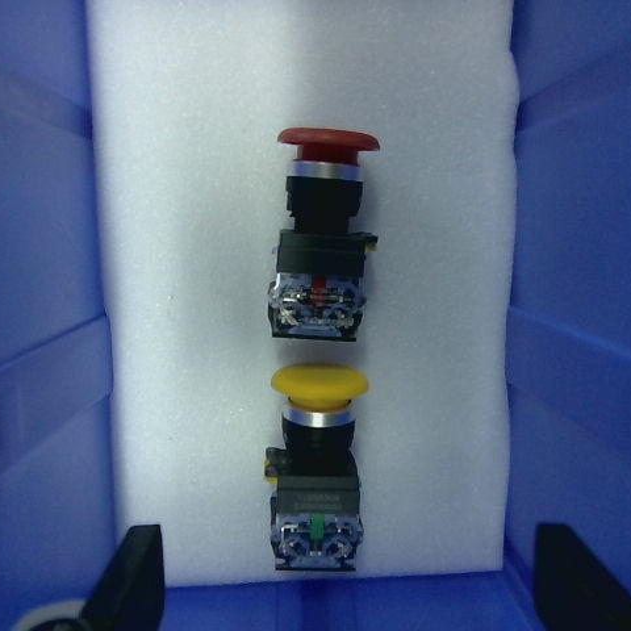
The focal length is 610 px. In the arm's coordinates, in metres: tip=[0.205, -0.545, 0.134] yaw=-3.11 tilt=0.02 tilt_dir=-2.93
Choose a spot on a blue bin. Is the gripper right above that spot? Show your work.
Blue bin: at (617, 295)
Spot straight below the gripper: (335, 443)
Offset right in the picture ≈ 0.079 m
Offset up in the picture ≈ 0.061 m
Picture right, in the arm's axes = (cos(yaw), sin(yaw)) = (cos(-3.11), sin(-3.11)) = (-1.000, -0.032)
Picture up, in the arm's axes = (-sin(yaw), cos(yaw)) = (0.032, -1.000)
Move = offset right × picture right + offset up × picture up = 0.079 × (-1.000, -0.032) + 0.061 × (0.032, -1.000) = (-0.077, -0.064) m
Target = tip + move = (0.205, -0.545) + (-0.077, -0.064) = (0.128, -0.609) m
Length of the move = √((-0.077)² + (-0.064)²) = 0.100 m
Lined up (within 0.02 m)? 0.100 ≥ 0.02, so no
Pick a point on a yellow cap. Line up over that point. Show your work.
Yellow cap: at (313, 387)
Spot straight below the gripper: (335, 443)
Offset right in the picture ≈ -0.008 m
Offset up in the picture ≈ 0.023 m
Picture right, in the arm's axes = (cos(yaw), sin(yaw)) = (cos(-3.11), sin(-3.11)) = (-1.000, -0.032)
Picture up, in the arm's axes = (-sin(yaw), cos(yaw)) = (0.032, -1.000)
Move = offset right × picture right + offset up × picture up = -0.008 × (-1.000, -0.032) + 0.023 × (0.032, -1.000) = (0.009, -0.023) m
Target = tip + move = (0.205, -0.545) + (0.009, -0.023) = (0.214, -0.568) m
Length of the move = √(0.009² + (-0.023)²) = 0.025 m
Already lined up (within 0.02 m)? 0.025 ≥ 0.02, so no
